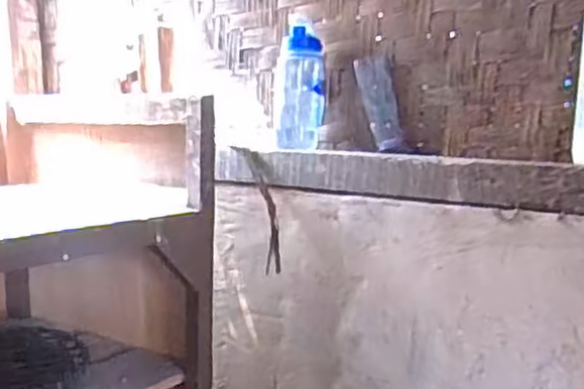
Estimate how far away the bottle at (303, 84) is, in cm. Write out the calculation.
Endpoints: (301, 18), (300, 150)
True size ≈ 22.1 cm
Apparent size = √((301 - 300)² + (150 - 18)²) = 132 px
Focal length ≈ 660 px
Depth = focal length · true size / apparent size = 660 · 22.1 / 132 = 110.5 cm
